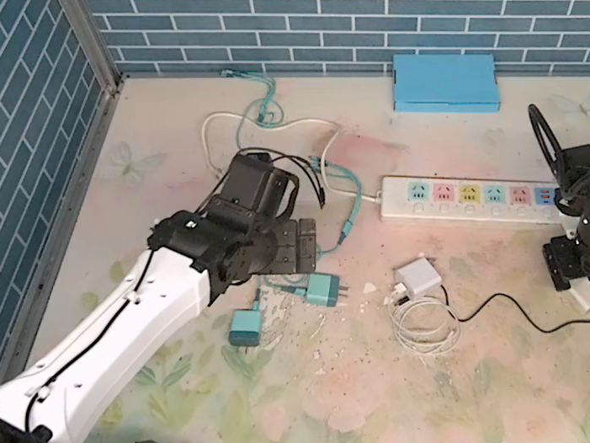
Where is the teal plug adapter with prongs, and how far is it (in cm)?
(324, 288), 92.3 cm
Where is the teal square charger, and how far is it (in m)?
(245, 326), 0.886 m
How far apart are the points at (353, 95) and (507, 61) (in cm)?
31.8
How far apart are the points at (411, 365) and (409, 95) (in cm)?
53.0
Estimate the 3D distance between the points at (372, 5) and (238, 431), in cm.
73.4
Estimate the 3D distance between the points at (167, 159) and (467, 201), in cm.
53.4
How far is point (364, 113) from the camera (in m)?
1.18
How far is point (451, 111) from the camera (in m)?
1.19
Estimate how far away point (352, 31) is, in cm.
120.0
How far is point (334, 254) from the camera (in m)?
0.99
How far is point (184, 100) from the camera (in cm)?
120.5
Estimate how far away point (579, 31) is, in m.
1.20
